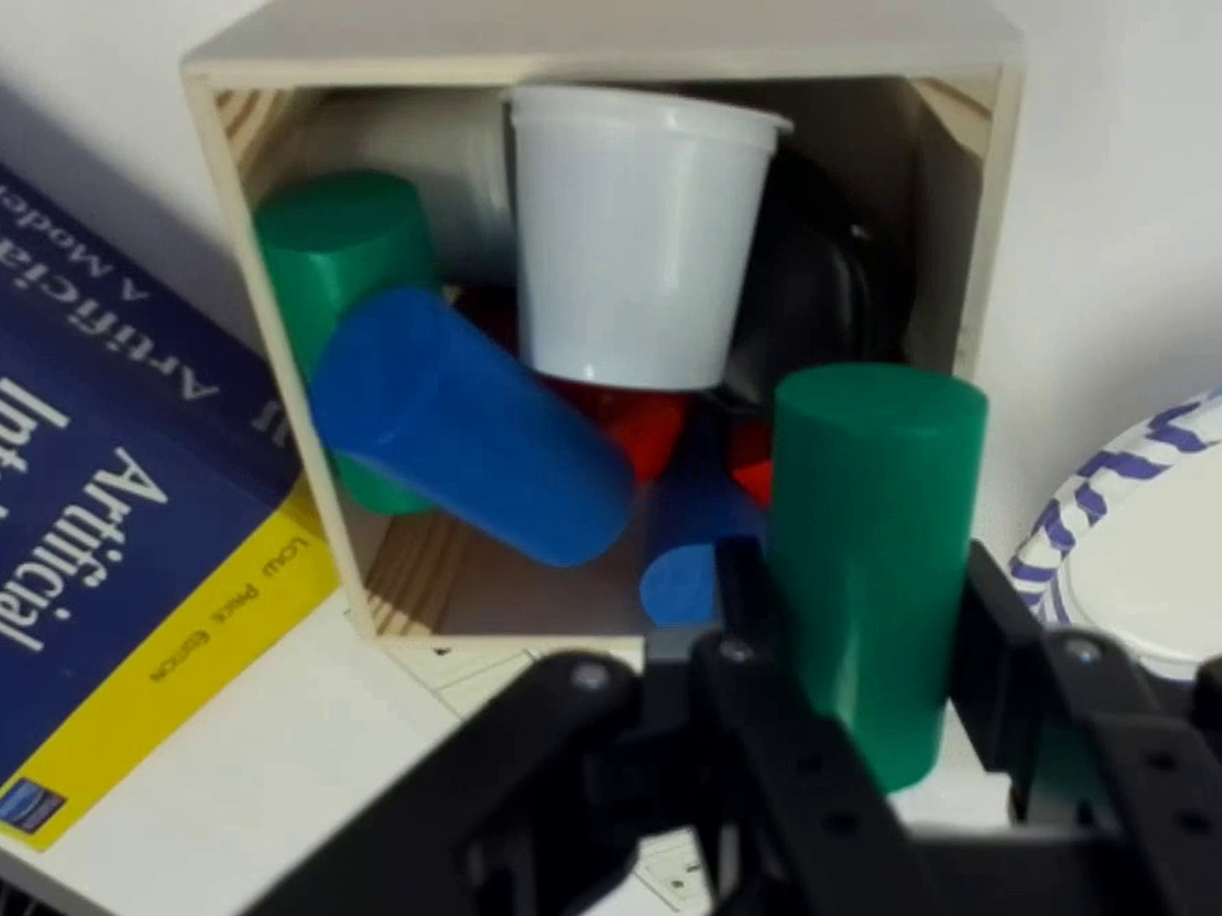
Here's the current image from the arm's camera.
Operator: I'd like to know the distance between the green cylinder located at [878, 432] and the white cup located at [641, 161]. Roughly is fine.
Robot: About 6 cm.
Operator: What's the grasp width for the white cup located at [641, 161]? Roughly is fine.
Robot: About 4 cm.
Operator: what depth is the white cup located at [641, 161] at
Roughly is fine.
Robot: About 15 cm.
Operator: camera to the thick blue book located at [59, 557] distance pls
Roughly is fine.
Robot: About 25 cm.
